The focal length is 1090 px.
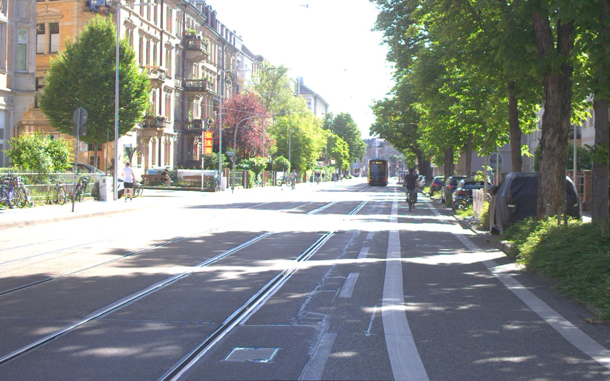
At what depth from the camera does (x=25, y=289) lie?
13.0 m

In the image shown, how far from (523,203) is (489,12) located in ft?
29.6

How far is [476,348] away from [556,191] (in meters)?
13.9

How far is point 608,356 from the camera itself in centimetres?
906

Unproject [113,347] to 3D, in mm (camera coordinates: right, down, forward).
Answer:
(-1563, 1319, 9003)

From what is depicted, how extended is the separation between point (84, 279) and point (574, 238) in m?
7.19

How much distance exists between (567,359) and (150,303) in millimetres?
4881

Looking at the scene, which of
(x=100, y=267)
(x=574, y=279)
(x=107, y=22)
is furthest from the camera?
(x=107, y=22)

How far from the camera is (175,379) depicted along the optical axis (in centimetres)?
793

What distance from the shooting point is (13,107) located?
171 ft

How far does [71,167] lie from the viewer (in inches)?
1635

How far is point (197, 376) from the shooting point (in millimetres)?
7808

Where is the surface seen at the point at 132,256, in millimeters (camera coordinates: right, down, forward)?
(-2750, 1119, 17583)

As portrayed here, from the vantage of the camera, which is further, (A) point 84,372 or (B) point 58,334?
(B) point 58,334

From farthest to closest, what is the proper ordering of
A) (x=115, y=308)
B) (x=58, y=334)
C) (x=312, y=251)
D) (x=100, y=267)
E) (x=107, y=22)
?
(x=107, y=22) > (x=312, y=251) > (x=100, y=267) > (x=115, y=308) > (x=58, y=334)

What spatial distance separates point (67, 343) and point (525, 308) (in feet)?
17.4

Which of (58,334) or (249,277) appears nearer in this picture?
(58,334)

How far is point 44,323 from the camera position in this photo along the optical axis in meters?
10.3

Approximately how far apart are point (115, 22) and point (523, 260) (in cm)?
4308

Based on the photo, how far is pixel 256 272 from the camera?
15321 mm

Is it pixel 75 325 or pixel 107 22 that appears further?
pixel 107 22

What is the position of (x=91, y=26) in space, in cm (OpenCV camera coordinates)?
(-1394, -1044, 7159)

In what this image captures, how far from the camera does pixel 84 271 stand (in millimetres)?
14954
